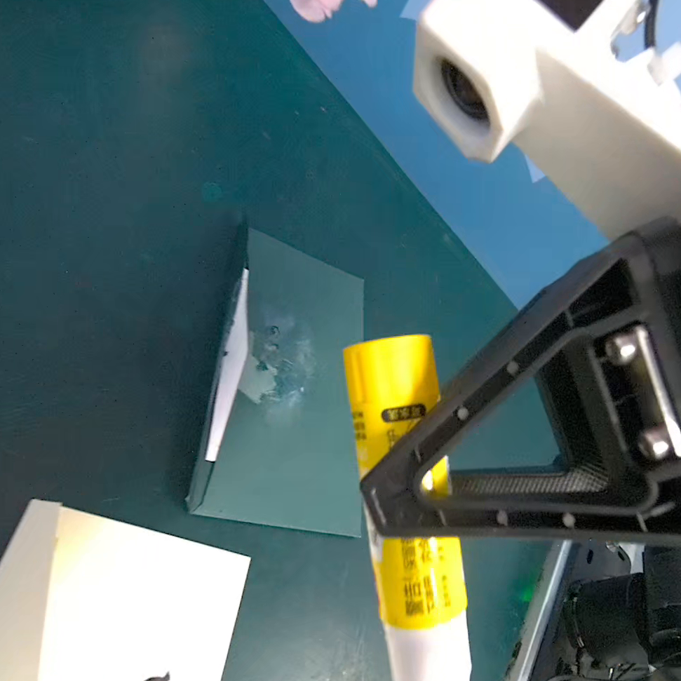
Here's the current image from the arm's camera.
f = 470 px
axial distance tip to the glue stick ... 5.5 centimeters
end effector lateral offset to the glue stick ... 0.5 centimeters left
